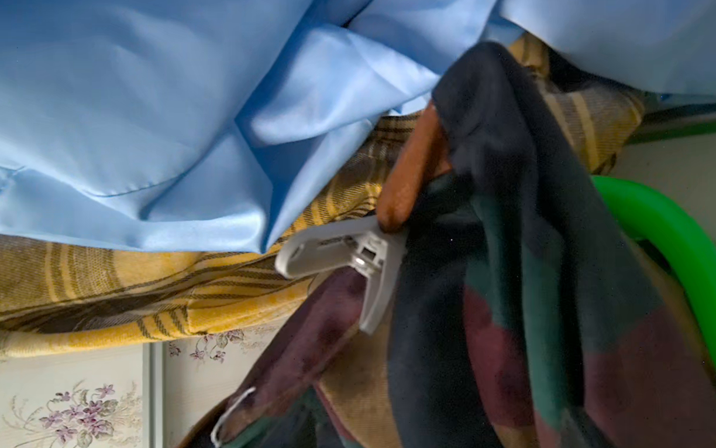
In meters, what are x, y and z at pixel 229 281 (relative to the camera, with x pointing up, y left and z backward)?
(-0.033, 0.078, -0.272)

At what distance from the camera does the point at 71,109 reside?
0.163 meters

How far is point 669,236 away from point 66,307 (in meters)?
0.321

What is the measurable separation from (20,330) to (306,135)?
0.203 m

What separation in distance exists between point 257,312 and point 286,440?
18.9 cm

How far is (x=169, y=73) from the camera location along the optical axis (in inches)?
6.57

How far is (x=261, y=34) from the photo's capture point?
172mm

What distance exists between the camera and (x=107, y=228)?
0.735 ft

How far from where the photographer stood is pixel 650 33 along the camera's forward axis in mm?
139

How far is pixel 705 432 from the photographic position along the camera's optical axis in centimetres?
10.2

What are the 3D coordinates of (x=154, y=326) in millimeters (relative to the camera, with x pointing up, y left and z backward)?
(-54, 113, -258)

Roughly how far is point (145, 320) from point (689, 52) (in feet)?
1.006

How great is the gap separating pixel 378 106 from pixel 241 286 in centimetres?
14.9

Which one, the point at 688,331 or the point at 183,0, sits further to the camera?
the point at 183,0

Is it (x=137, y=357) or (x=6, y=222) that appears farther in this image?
(x=137, y=357)

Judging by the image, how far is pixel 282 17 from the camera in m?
0.173

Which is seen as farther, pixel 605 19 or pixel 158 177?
pixel 158 177

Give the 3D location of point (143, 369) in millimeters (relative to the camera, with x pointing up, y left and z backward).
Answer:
(-238, 369, -802)

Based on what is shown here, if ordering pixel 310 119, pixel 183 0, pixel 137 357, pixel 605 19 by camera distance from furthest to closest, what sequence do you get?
pixel 137 357 → pixel 310 119 → pixel 183 0 → pixel 605 19

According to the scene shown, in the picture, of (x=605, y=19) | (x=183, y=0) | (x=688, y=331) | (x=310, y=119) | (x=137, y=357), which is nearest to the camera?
(x=688, y=331)

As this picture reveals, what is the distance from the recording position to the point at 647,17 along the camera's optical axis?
0.138m

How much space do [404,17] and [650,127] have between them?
0.141m

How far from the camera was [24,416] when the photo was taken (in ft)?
2.487
